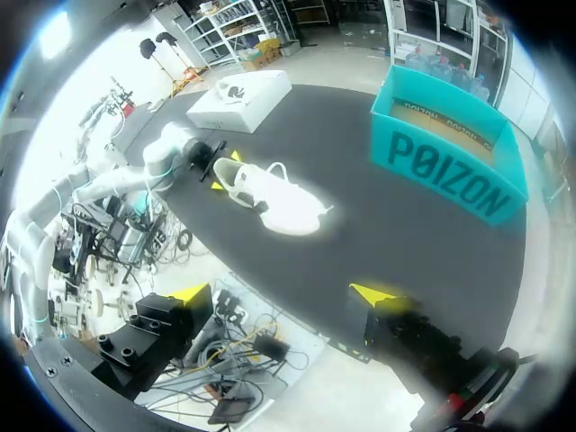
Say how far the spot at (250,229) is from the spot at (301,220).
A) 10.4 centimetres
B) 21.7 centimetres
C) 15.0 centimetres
C
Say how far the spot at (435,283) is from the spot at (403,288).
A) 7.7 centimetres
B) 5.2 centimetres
A
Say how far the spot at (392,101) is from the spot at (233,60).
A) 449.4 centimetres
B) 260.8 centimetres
A
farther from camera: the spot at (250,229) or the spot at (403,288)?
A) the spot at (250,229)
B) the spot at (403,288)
A
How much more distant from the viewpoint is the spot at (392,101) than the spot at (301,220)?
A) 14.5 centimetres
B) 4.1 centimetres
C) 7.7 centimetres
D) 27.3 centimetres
C
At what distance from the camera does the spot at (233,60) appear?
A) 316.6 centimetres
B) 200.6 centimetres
A
